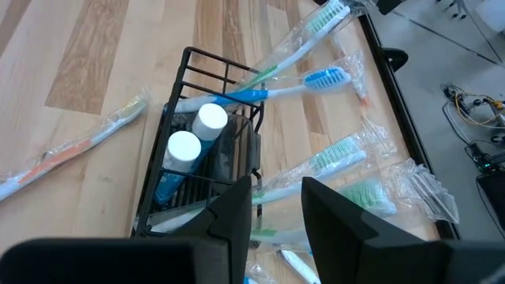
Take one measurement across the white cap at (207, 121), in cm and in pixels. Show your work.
True span ≈ 2.0 cm
Edges: (197, 116), (222, 128)
Span in the image = √((222 − 197)² + (128 − 116)²) = 28 px
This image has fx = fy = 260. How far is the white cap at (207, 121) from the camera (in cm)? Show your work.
Distance from the camera = focal length × true span / span in the image = 260 × 2.0 / 28 = 18.6 cm
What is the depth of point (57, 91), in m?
0.25
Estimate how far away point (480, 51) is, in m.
4.04
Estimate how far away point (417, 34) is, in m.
3.39
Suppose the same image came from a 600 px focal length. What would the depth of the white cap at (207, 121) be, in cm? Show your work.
Distance from the camera = focal length × true span / span in the image = 600 × 2.0 / 28 = 42.9 cm
